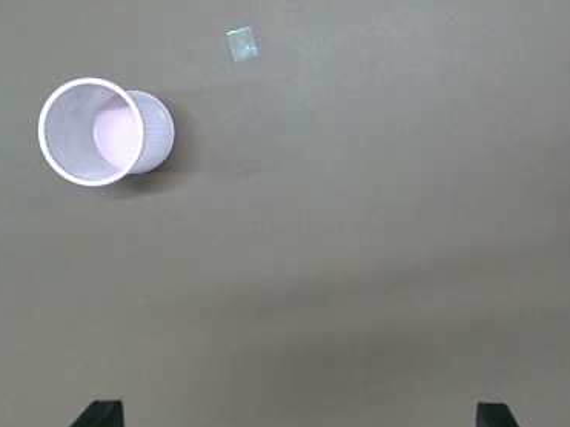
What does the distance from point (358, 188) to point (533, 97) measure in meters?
0.191

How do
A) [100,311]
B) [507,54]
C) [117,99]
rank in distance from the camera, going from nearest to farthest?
[507,54] → [117,99] → [100,311]

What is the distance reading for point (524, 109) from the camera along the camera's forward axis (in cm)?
55.5

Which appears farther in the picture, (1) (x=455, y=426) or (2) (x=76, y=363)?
(2) (x=76, y=363)

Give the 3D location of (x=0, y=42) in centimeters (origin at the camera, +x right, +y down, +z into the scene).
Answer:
(-28.1, -17.1, 61.0)

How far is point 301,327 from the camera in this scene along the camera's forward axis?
611 mm

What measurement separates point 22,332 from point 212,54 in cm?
34.9

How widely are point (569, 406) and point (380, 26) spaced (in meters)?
0.426

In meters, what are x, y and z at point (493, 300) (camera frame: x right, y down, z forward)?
(0.210, 0.087, 0.583)

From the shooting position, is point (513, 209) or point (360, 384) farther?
point (360, 384)

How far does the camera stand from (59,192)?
0.623 m

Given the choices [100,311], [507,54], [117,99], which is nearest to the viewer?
[507,54]

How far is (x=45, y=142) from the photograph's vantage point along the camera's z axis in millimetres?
513

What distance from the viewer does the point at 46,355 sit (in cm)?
64.8

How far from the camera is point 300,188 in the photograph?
0.592 metres

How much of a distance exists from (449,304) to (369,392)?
12.2cm

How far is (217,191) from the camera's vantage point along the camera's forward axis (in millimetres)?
603

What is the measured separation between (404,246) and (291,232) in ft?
0.374

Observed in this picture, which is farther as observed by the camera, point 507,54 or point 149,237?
point 149,237

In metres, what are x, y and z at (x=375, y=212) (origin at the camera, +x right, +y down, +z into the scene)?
(0.091, -0.001, 0.586)

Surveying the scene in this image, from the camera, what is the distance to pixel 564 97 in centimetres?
54.9

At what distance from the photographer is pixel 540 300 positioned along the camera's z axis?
0.577 m

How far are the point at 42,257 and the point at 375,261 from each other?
0.341 m
